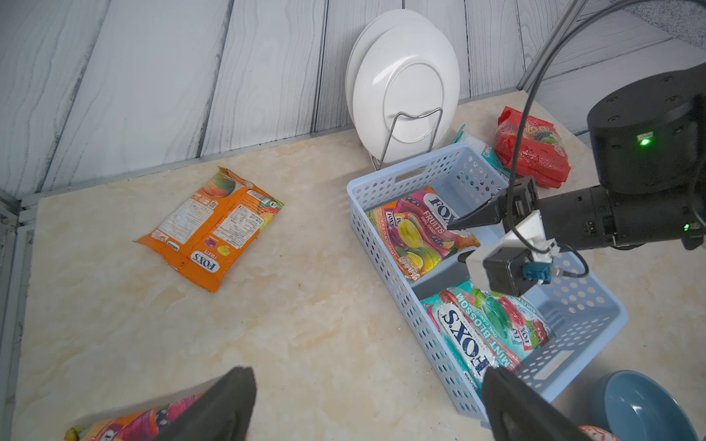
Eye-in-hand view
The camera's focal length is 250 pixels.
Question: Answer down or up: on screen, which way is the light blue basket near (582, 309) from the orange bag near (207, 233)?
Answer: Down

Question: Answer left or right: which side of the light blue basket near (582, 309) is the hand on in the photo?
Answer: Left

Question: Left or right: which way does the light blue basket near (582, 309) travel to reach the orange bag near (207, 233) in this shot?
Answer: Left

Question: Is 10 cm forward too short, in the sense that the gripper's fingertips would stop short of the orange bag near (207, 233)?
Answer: Yep

